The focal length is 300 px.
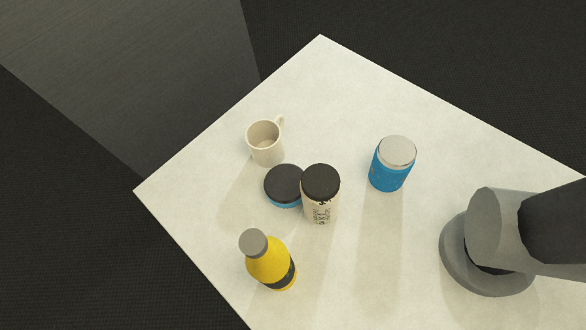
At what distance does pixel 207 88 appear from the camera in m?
1.11

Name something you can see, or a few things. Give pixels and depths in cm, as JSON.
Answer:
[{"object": "mug", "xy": [265, 138], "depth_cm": 64.6}, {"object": "jar", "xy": [320, 193], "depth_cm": 44.7}, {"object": "bottle", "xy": [267, 260], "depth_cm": 35.5}, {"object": "can", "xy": [284, 185], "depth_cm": 56.5}]

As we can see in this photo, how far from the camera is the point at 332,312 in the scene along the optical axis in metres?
0.49

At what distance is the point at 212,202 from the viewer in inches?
23.62

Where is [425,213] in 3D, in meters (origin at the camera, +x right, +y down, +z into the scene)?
(0.245, 0.089, 0.551)

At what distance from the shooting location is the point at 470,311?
471 millimetres

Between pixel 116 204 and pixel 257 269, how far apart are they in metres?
1.53

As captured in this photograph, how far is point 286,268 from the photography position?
39.5cm

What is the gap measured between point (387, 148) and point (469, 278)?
23.7 cm

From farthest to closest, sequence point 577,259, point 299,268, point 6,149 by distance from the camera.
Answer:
point 6,149
point 299,268
point 577,259

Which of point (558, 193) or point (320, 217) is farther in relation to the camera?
point (320, 217)

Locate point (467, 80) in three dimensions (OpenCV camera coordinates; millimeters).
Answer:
(1038, -500, 1772)

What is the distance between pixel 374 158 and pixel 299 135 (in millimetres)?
194

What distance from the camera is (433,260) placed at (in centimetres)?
51.1

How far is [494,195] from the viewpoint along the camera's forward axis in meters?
0.38

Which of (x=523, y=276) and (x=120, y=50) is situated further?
(x=120, y=50)

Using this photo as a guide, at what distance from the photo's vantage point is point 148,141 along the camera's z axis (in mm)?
1051

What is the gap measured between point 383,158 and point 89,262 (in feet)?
5.20
